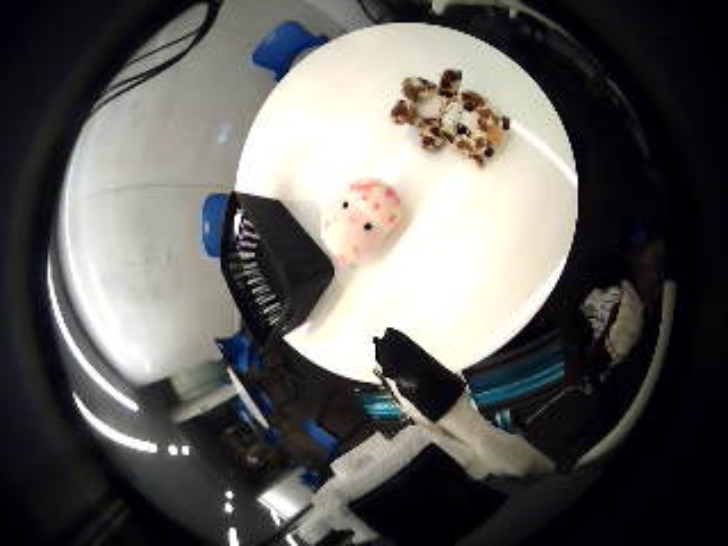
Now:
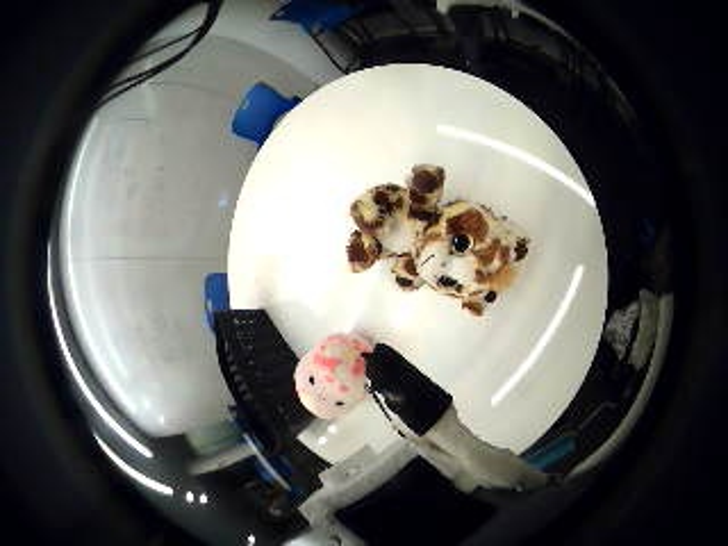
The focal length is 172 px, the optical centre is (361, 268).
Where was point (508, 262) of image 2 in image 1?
[497, 126]
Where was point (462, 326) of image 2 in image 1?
[469, 179]
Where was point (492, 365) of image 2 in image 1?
[493, 212]
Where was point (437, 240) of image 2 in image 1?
[456, 101]
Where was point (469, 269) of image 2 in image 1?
[475, 119]
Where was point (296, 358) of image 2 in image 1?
[310, 237]
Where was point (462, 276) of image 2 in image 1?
[471, 123]
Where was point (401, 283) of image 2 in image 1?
[427, 142]
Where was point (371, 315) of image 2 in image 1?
[396, 175]
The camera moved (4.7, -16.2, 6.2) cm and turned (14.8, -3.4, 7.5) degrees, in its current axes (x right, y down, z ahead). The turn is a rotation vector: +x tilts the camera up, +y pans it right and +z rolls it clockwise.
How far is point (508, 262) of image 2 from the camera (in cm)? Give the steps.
In image 1: (497, 126)
Lens distortion: too large to triangulate
Depth ≈ 10.8 cm
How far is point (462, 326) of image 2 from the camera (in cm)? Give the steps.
In image 1: (469, 179)
Lens distortion: too large to triangulate
Depth ≈ 16.9 cm
